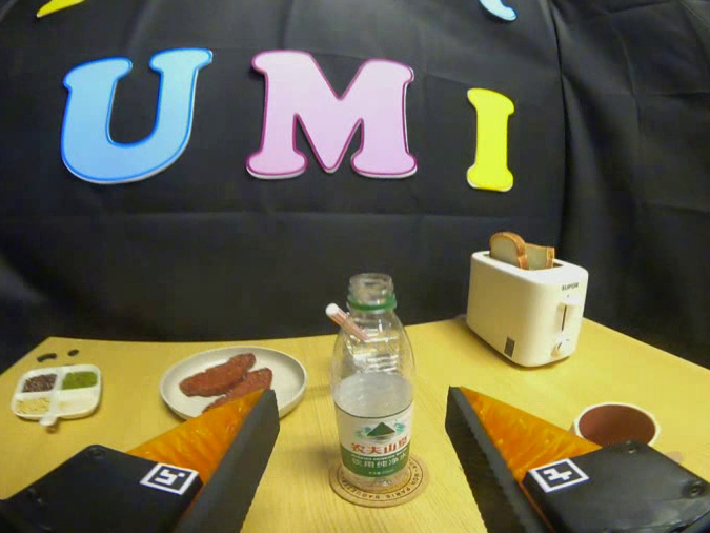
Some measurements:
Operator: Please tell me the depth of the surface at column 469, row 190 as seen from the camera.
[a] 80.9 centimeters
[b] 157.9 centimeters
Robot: [a]
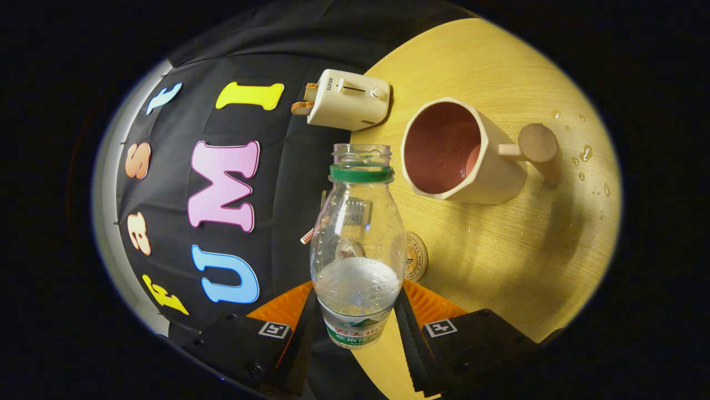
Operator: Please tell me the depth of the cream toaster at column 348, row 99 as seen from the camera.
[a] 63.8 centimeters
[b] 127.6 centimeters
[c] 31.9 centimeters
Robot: [c]
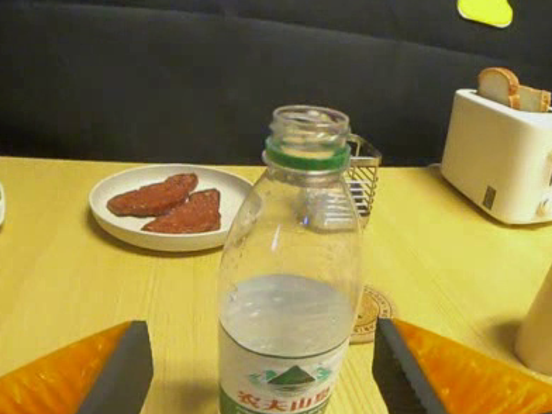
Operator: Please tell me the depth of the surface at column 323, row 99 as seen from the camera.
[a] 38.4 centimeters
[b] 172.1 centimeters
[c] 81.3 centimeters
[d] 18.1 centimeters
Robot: [c]
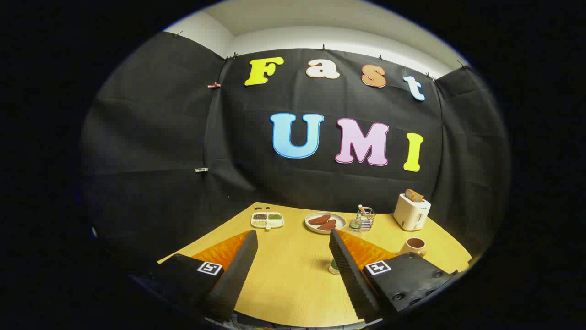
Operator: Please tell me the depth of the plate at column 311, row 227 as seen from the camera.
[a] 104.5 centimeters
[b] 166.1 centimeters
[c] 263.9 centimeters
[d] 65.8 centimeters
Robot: [d]
